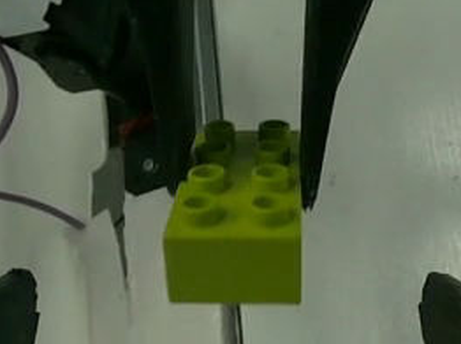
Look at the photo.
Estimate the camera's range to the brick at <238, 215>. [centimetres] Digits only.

16.3

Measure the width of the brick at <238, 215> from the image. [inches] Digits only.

1.2

